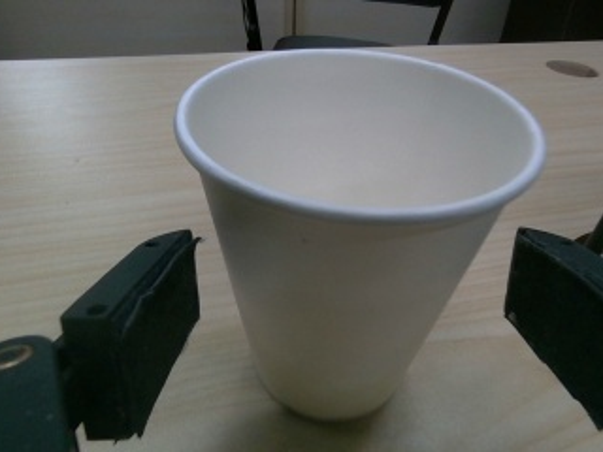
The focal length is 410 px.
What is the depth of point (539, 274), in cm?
8.3
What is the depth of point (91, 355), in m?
0.061
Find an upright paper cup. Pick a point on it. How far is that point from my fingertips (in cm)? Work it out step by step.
Where the fingertips would meet: at (348, 253), depth ~ 11.4 cm
Upright paper cup: at (357, 217), depth ~ 5.5 cm
Forward = object depth - fingertip depth = 5.5 - 11.4 = -5.9 cm
Right of the fingertips ~ -0.4 cm
Down from the fingertips ~ -0.9 cm
Total distance = sqrt(forward**2 + right**2 + down**2) = sqrt((-5.9)**2 + (-0.4)**2 + (-0.9)**2) = 6.0 cm
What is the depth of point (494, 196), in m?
0.068
